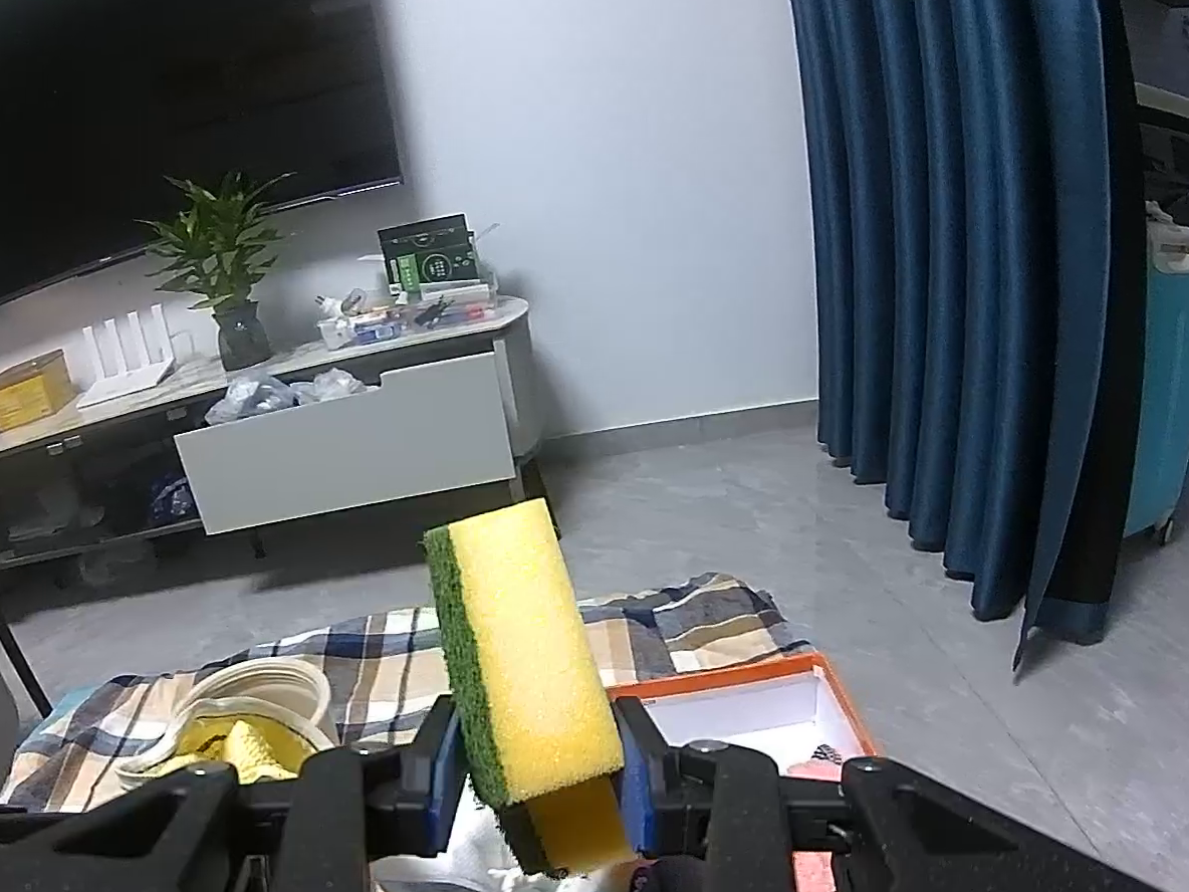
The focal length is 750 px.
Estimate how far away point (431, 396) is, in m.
1.199
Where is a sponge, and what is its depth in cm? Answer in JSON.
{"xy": [541, 741], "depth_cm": 12.2}
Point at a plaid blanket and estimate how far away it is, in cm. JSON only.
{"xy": [386, 664], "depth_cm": 52.0}
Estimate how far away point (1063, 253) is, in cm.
68.1
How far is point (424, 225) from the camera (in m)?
1.399
